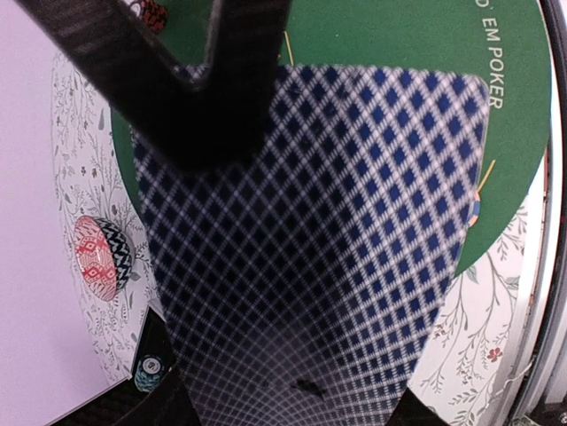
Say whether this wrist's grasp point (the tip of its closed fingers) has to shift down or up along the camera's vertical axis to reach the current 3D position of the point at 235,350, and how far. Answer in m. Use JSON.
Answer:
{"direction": "up", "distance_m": 0.021}

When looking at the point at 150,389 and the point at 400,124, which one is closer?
the point at 400,124

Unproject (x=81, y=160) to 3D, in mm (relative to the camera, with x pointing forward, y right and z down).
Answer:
(413, -323, -79)

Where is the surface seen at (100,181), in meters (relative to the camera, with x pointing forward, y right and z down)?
(0.393, -0.268, -0.040)

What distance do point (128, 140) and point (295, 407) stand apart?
368mm

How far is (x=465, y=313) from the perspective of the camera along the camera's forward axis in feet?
0.68

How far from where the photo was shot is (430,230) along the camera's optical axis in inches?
1.79

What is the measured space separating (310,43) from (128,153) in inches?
10.25

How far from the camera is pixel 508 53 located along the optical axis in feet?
0.51

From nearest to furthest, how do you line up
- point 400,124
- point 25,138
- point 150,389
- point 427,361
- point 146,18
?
point 400,124, point 427,361, point 146,18, point 150,389, point 25,138

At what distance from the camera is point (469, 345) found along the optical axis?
0.21 metres

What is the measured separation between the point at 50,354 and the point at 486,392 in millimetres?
717

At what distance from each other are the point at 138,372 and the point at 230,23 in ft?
1.56

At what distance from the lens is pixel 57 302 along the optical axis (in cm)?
47.6

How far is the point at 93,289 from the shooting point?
361mm

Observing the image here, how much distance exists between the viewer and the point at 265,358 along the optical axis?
0.06 metres

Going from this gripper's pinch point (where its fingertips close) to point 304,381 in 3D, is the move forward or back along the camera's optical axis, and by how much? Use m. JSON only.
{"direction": "back", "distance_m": 0.032}

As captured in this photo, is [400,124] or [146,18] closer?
[400,124]

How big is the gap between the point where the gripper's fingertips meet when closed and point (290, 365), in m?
0.04

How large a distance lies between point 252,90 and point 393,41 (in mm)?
206

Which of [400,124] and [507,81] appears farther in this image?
[507,81]

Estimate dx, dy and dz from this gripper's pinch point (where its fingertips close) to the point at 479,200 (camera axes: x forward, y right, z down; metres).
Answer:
(0.092, 0.143, -0.058)

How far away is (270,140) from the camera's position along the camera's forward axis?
1.89 inches

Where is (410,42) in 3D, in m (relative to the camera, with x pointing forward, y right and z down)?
(0.189, 0.097, -0.125)

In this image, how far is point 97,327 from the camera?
0.50 m

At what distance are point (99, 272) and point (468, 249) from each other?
451mm

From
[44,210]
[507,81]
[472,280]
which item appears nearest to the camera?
[507,81]
